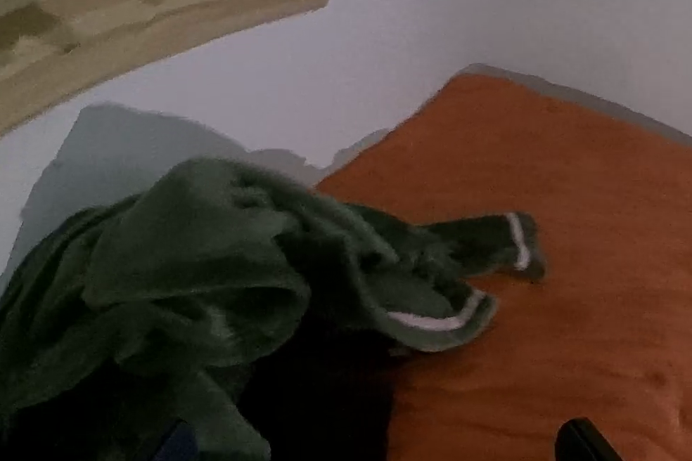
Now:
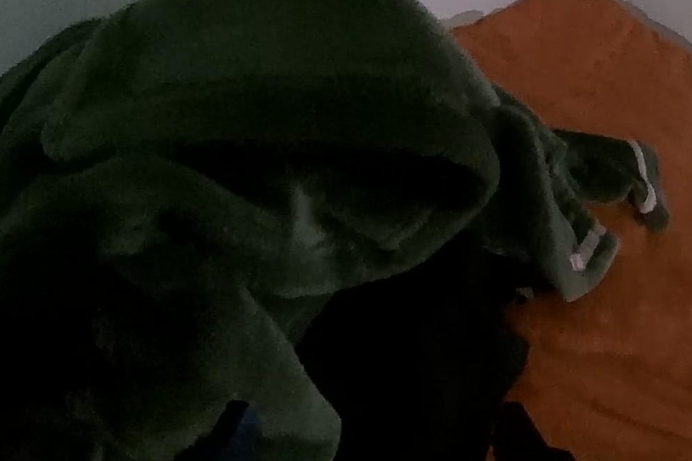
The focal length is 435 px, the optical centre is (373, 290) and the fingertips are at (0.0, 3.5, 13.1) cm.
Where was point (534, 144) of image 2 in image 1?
[348, 258]
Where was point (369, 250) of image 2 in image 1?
[259, 337]
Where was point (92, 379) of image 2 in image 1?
[115, 438]
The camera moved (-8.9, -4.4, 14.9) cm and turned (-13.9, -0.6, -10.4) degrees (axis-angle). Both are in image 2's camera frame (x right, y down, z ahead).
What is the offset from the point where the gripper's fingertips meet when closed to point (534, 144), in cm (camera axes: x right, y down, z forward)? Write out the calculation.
Same point in image 1: (348, 258)
Lens distortion: too large to triangulate
Depth ≈ 19.9 cm
Right of the camera ≈ 8.1 cm
Down from the camera ≈ -7.4 cm
From the fingertips = (right, down, depth) − fingertips = (8.1, -7.4, 19.9) − (0.0, 3.5, 13.1) = (8.1, -10.9, 6.8) cm
Would closing now pinch that exact spot? no
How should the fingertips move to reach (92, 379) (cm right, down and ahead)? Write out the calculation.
Same point in image 1: (115, 438)
Lens distortion: too large to triangulate
Depth ≈ 18.3 cm
Right of the camera ≈ -14.2 cm
Down from the camera ≈ 4.5 cm
From the fingertips = (right, down, depth) − fingertips = (-14.2, 4.5, 18.3) − (0.0, 3.5, 13.1) = (-14.2, 1.0, 5.2) cm
Would closing now pinch that exact spot? no
